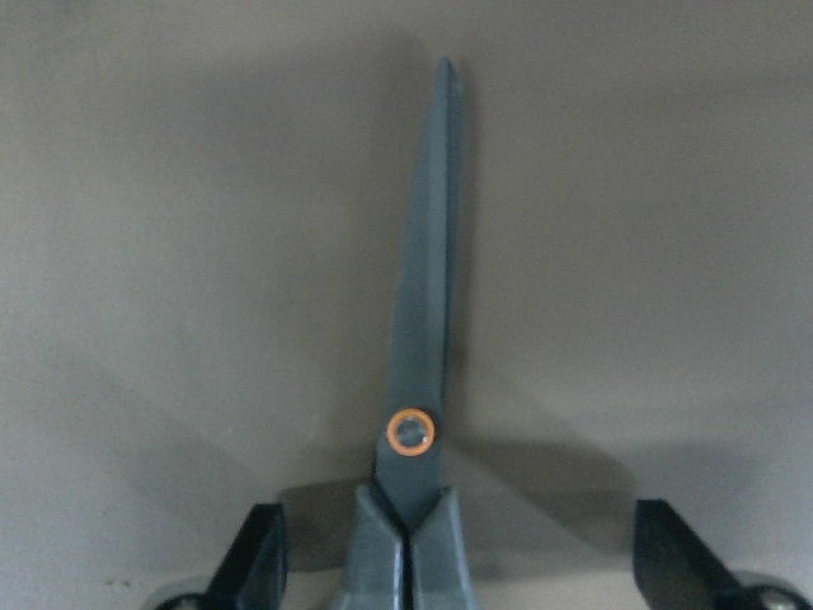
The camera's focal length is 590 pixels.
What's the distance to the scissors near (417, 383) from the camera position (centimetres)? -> Around 13.1 cm.
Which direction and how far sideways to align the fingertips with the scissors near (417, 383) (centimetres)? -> Left by 1.1 cm.
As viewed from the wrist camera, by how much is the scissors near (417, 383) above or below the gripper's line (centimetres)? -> Up by 4.4 cm.
